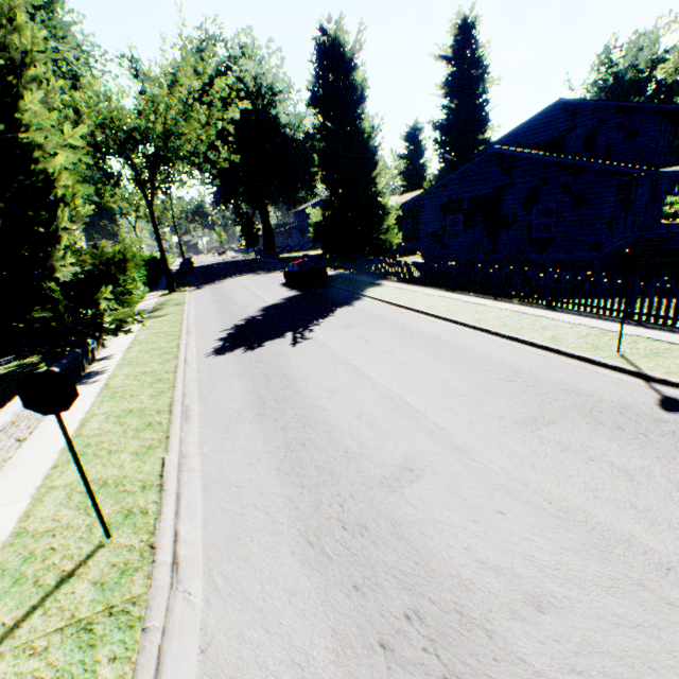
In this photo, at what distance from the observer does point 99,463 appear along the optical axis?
598 centimetres

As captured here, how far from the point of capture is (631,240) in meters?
21.8

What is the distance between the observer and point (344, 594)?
3463mm

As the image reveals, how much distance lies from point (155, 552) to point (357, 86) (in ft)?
86.9

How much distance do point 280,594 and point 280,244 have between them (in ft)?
251

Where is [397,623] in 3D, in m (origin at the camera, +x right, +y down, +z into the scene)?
(0.54, 2.63, 3.15)

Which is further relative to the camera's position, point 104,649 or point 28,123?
point 28,123

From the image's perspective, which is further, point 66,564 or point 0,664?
point 66,564

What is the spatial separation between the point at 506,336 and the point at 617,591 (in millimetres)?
7361

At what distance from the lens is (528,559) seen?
141 inches

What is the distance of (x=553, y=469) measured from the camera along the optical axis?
15.6 ft

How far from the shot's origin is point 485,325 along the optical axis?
1079cm

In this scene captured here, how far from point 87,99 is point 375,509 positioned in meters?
30.5

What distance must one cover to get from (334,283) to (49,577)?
65.1 feet

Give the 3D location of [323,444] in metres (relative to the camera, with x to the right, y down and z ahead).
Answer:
(-0.29, 1.83, 5.94)

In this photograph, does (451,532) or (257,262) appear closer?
(451,532)

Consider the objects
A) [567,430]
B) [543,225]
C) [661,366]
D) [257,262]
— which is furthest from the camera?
[257,262]

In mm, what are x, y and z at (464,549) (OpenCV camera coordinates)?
(1387, 2331, 3777)

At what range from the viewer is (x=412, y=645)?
9.73ft

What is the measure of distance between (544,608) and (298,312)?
45.8ft

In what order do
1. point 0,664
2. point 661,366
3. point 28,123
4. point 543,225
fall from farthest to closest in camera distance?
1. point 543,225
2. point 28,123
3. point 661,366
4. point 0,664

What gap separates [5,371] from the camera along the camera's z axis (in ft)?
40.2

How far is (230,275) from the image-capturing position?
1467 inches
